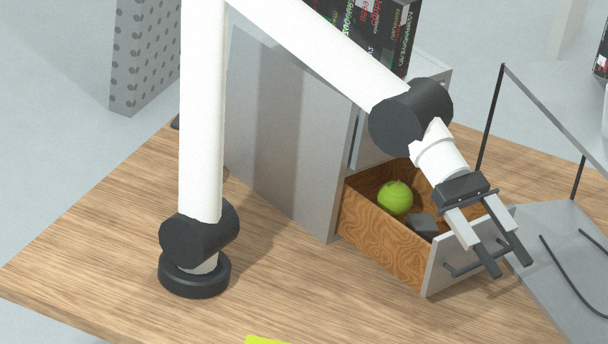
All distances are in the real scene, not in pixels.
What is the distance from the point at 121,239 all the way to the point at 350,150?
0.423m

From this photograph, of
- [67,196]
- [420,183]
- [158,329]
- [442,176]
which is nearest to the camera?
[442,176]

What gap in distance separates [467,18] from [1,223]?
7.190 feet

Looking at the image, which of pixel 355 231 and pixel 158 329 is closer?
pixel 158 329

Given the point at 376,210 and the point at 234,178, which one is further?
the point at 234,178

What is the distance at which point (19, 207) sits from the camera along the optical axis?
12.289 feet

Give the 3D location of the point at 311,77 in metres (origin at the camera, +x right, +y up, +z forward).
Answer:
(0.013, 0.161, 2.340)

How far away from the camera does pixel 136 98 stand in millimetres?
4208

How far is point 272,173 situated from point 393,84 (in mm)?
521

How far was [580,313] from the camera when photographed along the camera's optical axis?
2354mm

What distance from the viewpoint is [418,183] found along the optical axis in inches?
99.67

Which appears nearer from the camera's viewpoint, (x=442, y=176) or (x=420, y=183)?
(x=442, y=176)

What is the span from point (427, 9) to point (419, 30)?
0.192m

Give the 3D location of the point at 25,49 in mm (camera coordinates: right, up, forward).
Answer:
(-911, 402, 4493)

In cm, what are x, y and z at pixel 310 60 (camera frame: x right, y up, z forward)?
(1.0, 16.4, 202.0)

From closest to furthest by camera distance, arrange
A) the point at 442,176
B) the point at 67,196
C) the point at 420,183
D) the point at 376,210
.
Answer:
the point at 442,176, the point at 376,210, the point at 420,183, the point at 67,196

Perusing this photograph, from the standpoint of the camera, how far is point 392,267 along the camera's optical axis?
2360 millimetres

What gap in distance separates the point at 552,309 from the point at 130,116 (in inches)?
84.05

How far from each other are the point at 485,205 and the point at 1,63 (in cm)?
272.3

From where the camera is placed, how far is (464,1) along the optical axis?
5304 mm

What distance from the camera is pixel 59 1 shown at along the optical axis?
481.8 cm

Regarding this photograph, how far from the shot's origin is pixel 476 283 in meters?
2.405

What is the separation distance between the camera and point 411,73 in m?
2.398
